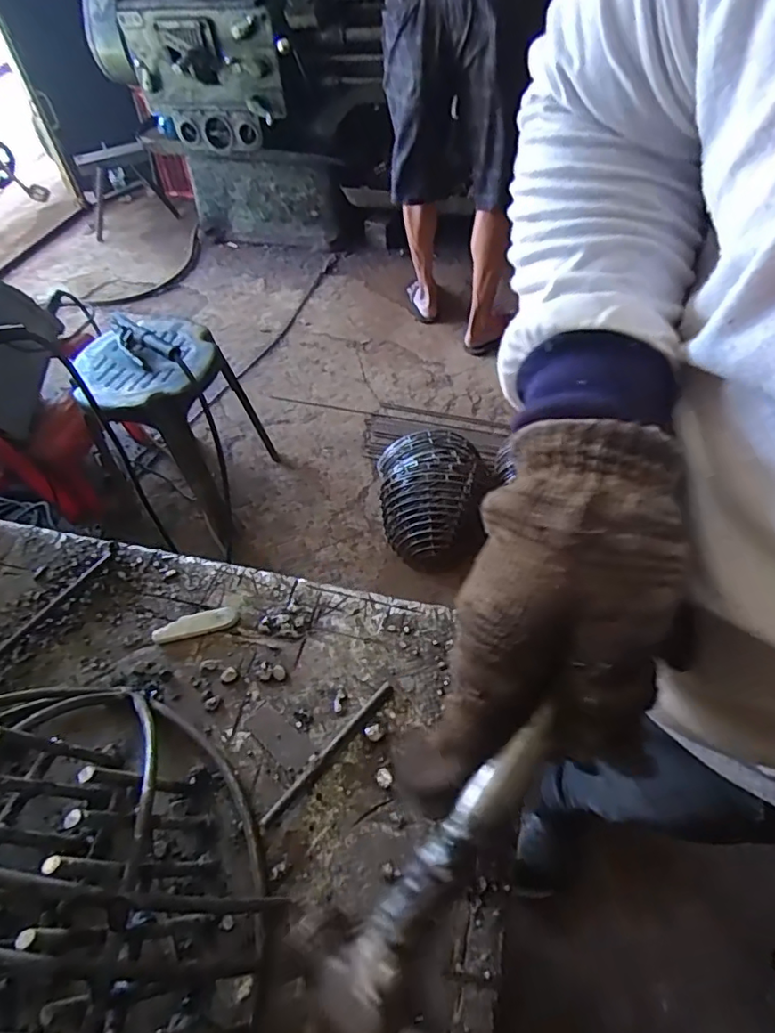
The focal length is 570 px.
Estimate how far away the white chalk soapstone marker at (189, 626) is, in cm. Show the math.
Opposite edges: (151, 637), (239, 615)
Actual span parallel to the image plane ≈ 5.3 cm
Span in pixels = √((239 - 151)² + (637 - 615)²) = 91 px
Distance = focal length · actual span / span in pixels = 570 · 5.3 / 91 = 33.2 cm
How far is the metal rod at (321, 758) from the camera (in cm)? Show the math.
Opposite edges: (390, 685), (262, 828)
Actual span parallel to the image plane ≈ 9.4 cm
Span in pixels = √((390 - 262)² + (828 - 685)²) = 192 px
Distance = focal length · actual span / span in pixels = 570 · 9.4 / 192 = 27.9 cm
